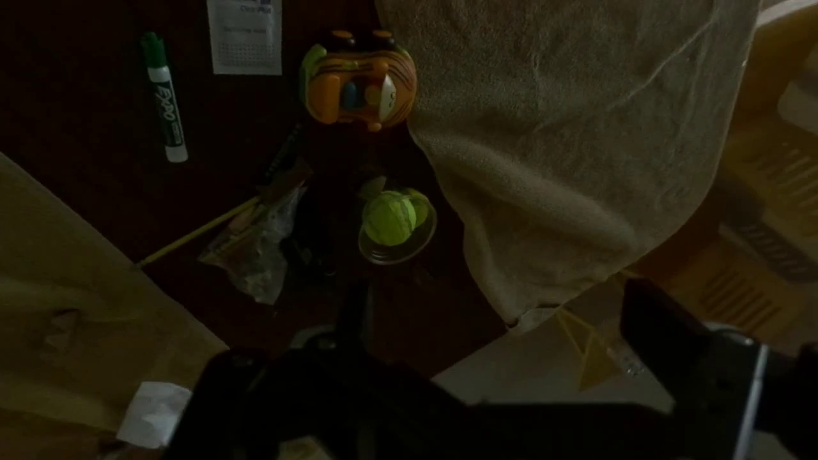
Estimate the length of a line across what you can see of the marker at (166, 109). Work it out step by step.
Physical size ~ 12.3 cm
Edges: (149, 31), (179, 162)
Size in the image = sqrt((179 - 149)**2 + (162 - 31)**2) = 134 px
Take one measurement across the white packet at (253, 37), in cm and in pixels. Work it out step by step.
Physical size ~ 6.2 cm
Edges: (210, 37), (280, 37)
Size in the image = 280 - 210 = 70 px
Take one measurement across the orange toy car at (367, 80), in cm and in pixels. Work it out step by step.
Physical size ~ 11.7 cm
Edges: (300, 80), (416, 80)
Size in the image = 416 - 300 = 116 px
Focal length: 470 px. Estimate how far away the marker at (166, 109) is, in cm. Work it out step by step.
Depth = focal length * physical size / size in the image = 470 * 12.3 / 134 = 43.1 cm
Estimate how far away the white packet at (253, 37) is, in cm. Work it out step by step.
Depth = focal length * physical size / size in the image = 470 * 6.2 / 70 = 41.6 cm
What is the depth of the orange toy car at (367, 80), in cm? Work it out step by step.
Depth = focal length * physical size / size in the image = 470 * 11.7 / 116 = 47.4 cm
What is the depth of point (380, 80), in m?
0.46
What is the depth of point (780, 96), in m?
1.58
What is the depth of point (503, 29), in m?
0.54
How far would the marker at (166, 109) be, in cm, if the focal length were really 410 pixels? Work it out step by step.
Depth = focal length * physical size / size in the image = 410 * 12.3 / 134 = 37.6 cm
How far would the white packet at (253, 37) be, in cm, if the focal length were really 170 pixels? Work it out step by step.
Depth = focal length * physical size / size in the image = 170 * 6.2 / 70 = 15.1 cm
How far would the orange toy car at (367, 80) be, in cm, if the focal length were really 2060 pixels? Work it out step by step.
Depth = focal length * physical size / size in the image = 2060 * 11.7 / 116 = 207.8 cm
